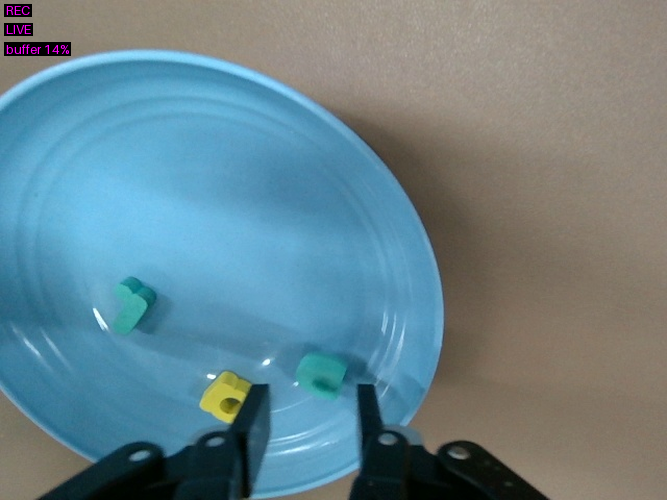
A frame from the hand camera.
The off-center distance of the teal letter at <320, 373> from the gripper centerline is 0.3 cm to the right.
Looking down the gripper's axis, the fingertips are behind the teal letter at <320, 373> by 1.9 cm.
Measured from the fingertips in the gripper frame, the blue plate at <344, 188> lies 1.3 cm to the right, 8.8 cm up and 0.4 cm back.
